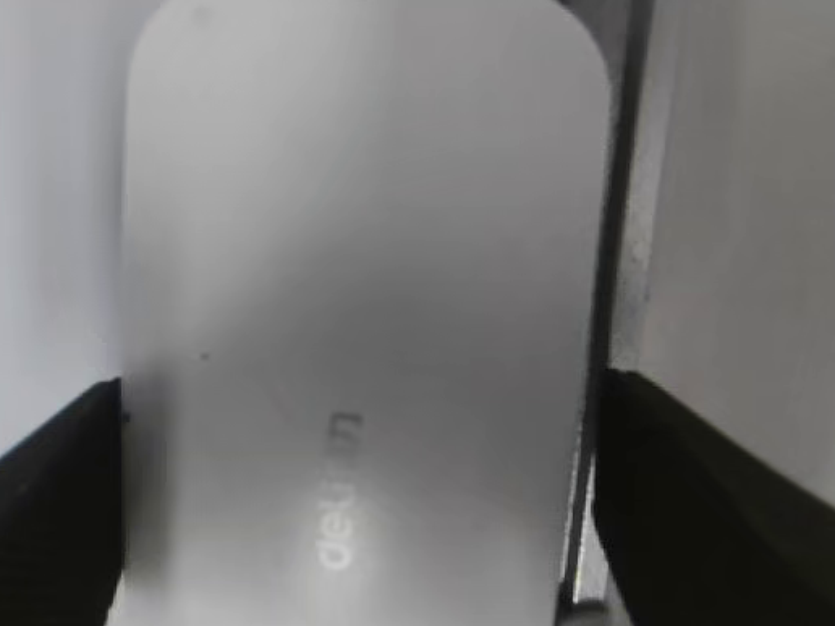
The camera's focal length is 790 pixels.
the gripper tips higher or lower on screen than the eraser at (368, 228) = lower
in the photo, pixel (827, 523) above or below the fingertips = below
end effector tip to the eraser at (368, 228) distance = 35 millimeters
